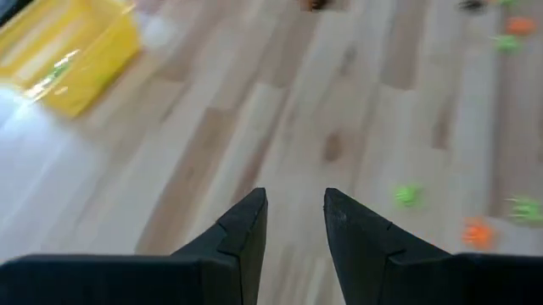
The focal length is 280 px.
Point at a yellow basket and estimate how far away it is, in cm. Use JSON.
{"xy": [70, 38], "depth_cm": 35.9}
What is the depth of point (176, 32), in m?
0.370
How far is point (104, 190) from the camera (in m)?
0.286
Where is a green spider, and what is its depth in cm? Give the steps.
Pixel: (527, 208)
Opposite edges: (525, 196), (525, 220)
Span in the image = 220 - 196 = 24 px
Real span: about 2.3 cm
Distance = focal length * real span / span in the image = 280 * 2.3 / 24 = 26.8 cm
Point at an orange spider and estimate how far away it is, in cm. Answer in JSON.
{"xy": [478, 237], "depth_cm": 25.2}
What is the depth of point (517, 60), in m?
0.328
